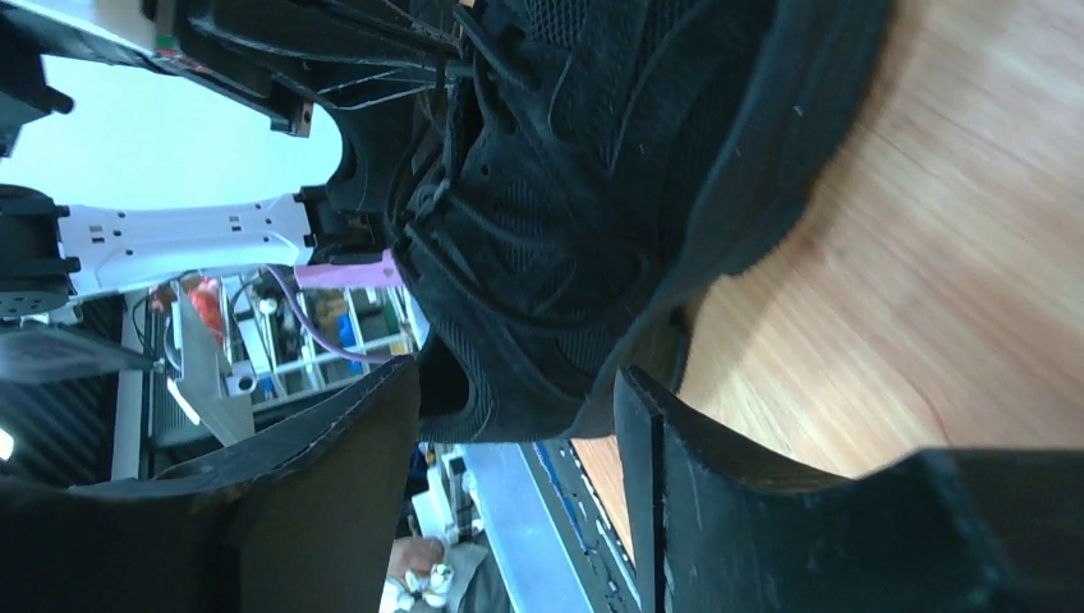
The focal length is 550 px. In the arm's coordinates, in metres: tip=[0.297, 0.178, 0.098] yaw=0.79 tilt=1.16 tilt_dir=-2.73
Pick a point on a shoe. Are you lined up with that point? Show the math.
Shoe: at (652, 114)
Where the gripper would land, going straight down: (763, 298)
Offset right in the image ≈ 0.002 m
Offset up in the image ≈ 0.064 m
Image right, in the arm's axes = (cos(yaw), sin(yaw)) = (cos(0.79), sin(0.79)) = (0.704, 0.710)
Image up, in the arm's axes = (-sin(yaw), cos(yaw)) = (-0.710, 0.704)
Move = offset right × image right + offset up × image up = 0.002 × (0.704, 0.710) + 0.064 × (-0.710, 0.704) = (-0.044, 0.046) m
New position = tip + move = (0.297, 0.178) + (-0.044, 0.046) = (0.253, 0.224) m
Length of the move = √((-0.044)² + 0.046²) = 0.064 m
Lined up (within 0.02 m)? 0.064 ≥ 0.02, so no
